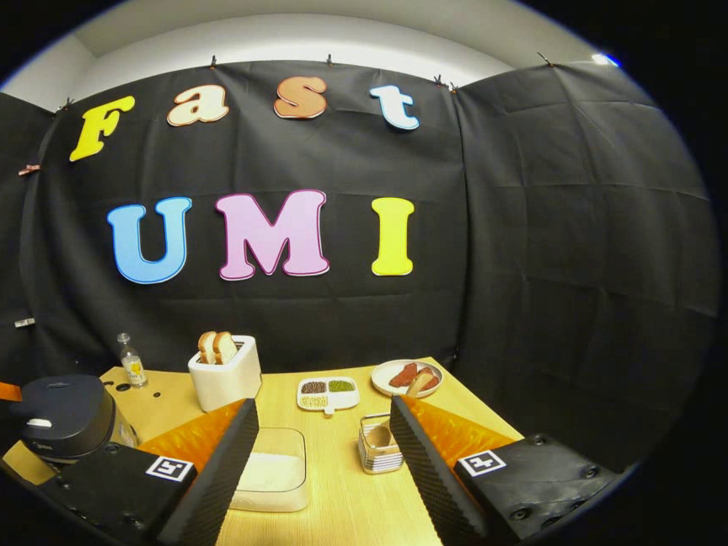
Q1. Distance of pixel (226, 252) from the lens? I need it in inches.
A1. 29.1

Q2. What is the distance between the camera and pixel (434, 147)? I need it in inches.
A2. 43.1

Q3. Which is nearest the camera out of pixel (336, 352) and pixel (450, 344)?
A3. pixel (336, 352)

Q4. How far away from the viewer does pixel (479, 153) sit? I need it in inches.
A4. 42.3

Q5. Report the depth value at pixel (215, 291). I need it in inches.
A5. 28.9

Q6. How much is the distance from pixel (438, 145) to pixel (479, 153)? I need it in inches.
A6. 8.0

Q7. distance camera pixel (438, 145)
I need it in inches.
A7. 43.5

